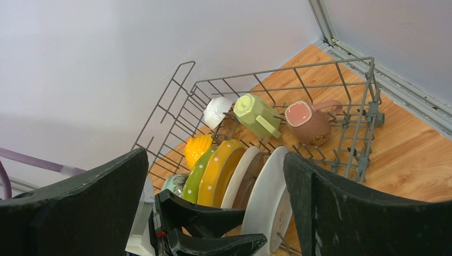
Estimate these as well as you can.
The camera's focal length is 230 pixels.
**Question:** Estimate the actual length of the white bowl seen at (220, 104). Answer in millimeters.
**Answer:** 100 mm

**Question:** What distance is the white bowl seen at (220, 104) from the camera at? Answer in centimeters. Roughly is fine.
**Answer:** 68 cm

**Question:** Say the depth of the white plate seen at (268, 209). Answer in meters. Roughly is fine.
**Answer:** 0.31 m

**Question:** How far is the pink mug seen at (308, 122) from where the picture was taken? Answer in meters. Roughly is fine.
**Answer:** 0.43 m

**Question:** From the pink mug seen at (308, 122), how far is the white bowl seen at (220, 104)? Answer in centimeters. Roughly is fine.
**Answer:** 31 cm

